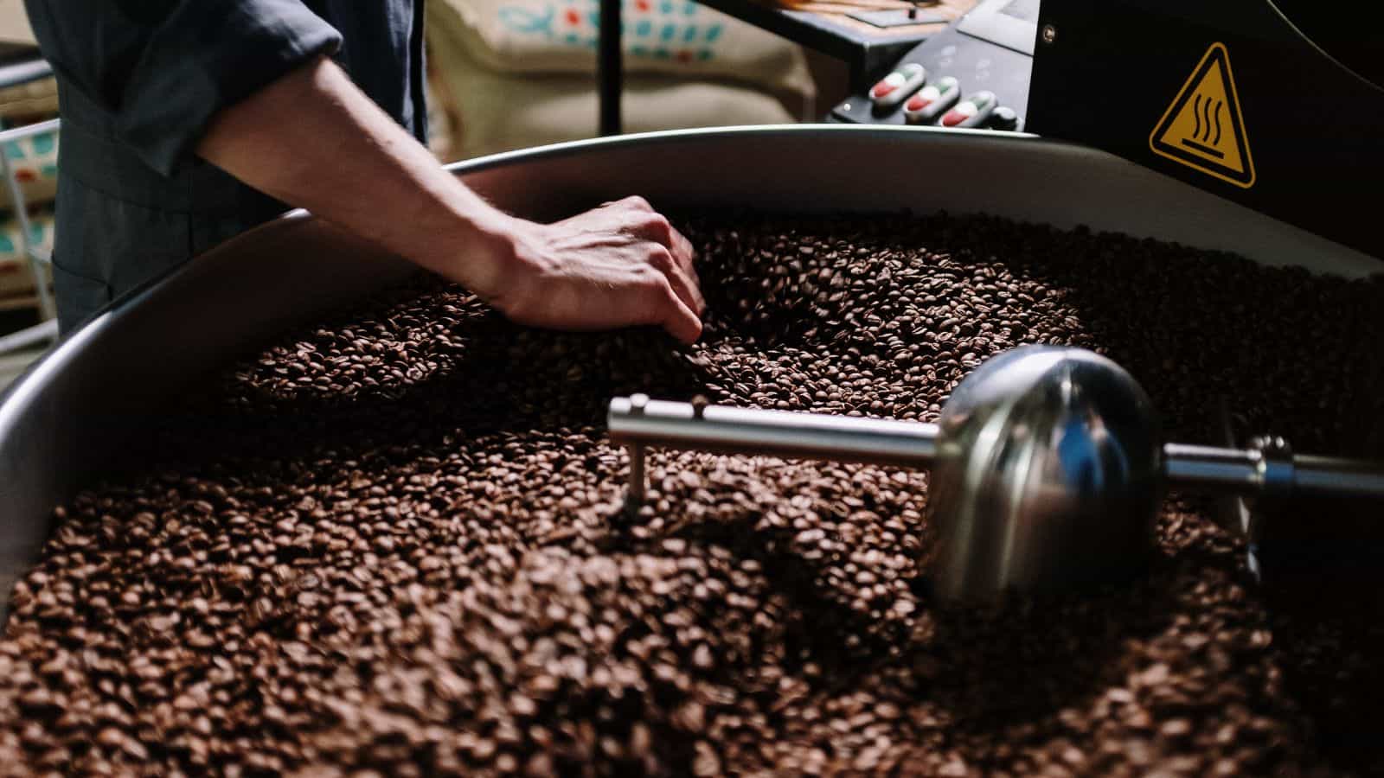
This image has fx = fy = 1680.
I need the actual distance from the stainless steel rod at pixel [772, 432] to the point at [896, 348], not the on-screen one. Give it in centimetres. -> 28cm
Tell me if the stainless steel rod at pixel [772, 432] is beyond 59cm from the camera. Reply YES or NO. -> YES
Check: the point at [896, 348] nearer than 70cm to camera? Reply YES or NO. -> NO
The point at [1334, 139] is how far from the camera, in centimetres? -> 117cm
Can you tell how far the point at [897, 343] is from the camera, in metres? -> 1.22m
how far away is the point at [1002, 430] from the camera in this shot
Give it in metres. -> 0.93m
